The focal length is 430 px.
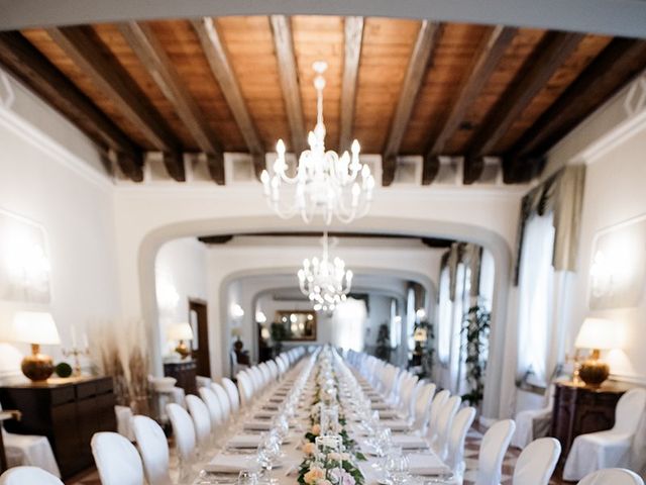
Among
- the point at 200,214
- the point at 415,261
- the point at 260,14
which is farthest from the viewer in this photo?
the point at 415,261

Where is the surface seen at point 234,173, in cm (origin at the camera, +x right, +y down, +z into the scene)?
(-125, -98, 615)

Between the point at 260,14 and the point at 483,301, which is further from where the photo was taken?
the point at 483,301

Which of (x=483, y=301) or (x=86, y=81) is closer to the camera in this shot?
(x=86, y=81)

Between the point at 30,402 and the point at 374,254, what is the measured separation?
26.5 ft

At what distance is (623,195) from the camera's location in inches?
163

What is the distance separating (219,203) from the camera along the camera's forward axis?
20.5 ft

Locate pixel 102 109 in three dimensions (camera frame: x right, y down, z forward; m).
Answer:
(-2.38, -1.43, 4.69)

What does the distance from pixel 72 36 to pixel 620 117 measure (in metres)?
4.67

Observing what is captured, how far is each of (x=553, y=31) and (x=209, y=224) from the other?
185 inches

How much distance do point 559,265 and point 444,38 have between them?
2939mm

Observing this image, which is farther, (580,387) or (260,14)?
(580,387)

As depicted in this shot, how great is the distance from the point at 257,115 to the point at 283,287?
11.3 meters

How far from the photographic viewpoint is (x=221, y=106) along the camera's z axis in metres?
4.55

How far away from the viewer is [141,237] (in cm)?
621

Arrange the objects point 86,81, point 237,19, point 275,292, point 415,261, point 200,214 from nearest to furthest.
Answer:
1. point 237,19
2. point 86,81
3. point 200,214
4. point 415,261
5. point 275,292

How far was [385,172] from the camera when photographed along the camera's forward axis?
6023mm

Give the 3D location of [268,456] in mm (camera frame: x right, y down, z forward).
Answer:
(-276, 1092, 2223)

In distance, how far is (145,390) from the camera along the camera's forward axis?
5.51 m

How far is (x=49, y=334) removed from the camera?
148 inches

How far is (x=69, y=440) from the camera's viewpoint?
4.05 meters

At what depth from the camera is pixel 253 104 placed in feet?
14.7

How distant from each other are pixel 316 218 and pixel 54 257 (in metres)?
3.32
